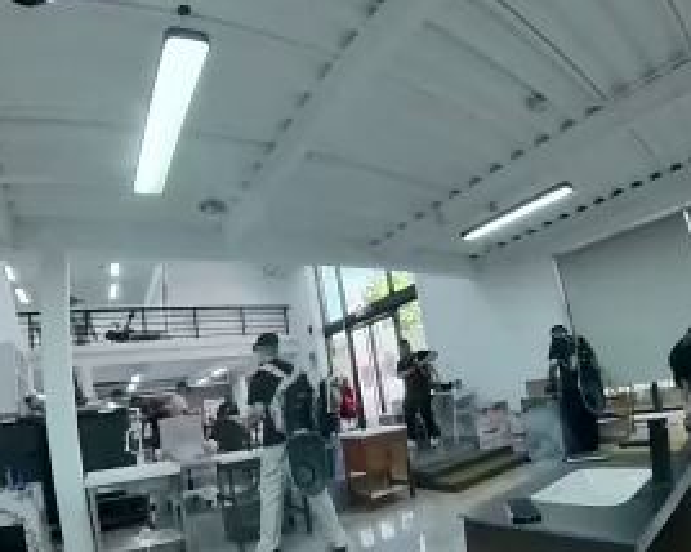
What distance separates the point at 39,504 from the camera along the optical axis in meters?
1.830

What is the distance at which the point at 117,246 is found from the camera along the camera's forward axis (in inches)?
120.71

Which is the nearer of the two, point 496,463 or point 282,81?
point 282,81

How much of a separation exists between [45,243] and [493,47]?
3.470 metres

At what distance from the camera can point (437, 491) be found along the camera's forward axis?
3.709 metres

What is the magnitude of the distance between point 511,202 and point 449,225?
702mm

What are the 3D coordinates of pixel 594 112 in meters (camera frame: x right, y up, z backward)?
(1.913, 1.322, -2.820)

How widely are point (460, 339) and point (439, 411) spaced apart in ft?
3.664

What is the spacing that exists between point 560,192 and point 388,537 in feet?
10.455

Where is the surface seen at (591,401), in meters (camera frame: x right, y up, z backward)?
(2.579, -1.167, -3.607)

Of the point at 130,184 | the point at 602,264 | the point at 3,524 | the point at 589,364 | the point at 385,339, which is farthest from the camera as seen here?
the point at 385,339

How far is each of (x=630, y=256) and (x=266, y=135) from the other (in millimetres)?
4221

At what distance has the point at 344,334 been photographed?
19.195 ft

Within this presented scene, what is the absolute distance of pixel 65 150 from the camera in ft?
7.181

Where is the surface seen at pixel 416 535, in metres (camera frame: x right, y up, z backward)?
(0.602, -1.944, -2.554)

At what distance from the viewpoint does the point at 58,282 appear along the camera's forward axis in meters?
2.664

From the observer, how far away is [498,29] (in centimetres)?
205.8

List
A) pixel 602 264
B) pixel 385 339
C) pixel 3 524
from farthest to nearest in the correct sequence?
pixel 385 339 → pixel 602 264 → pixel 3 524

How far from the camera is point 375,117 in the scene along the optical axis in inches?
105.27

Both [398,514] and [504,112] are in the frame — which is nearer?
[504,112]

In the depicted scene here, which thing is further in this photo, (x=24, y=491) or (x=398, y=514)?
(x=398, y=514)

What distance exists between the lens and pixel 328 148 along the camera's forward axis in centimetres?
293.1

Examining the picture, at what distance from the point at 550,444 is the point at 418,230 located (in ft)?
9.530
